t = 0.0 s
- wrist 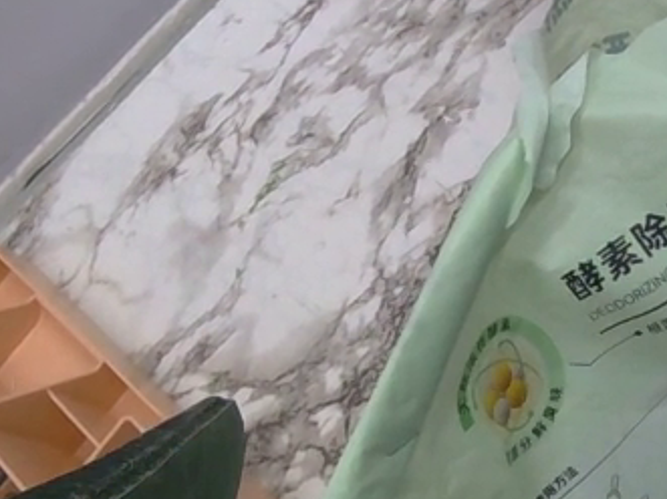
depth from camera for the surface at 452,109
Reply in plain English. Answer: The depth is 56.0 cm.
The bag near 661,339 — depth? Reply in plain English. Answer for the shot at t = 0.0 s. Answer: Around 26.9 cm.
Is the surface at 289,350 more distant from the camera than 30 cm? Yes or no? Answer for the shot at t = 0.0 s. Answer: yes
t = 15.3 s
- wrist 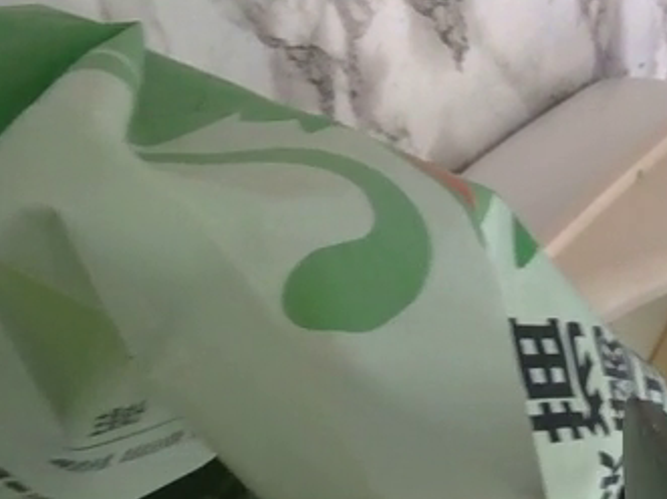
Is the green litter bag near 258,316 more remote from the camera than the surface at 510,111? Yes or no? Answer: no
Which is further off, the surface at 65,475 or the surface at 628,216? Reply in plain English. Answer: The surface at 628,216 is deeper.
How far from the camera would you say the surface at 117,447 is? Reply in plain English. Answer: Estimated at 15.2 cm.
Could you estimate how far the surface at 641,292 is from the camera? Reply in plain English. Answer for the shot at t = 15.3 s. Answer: The depth is 37.4 cm.
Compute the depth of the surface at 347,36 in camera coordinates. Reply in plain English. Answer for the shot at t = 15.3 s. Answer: Maybe 33.5 cm.
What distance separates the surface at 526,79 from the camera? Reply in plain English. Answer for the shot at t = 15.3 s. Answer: Depth: 46.8 cm.
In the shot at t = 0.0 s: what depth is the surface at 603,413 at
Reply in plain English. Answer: Maybe 28.0 cm.
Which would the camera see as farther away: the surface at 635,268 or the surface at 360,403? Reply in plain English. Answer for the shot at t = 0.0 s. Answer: Looks like the surface at 360,403.
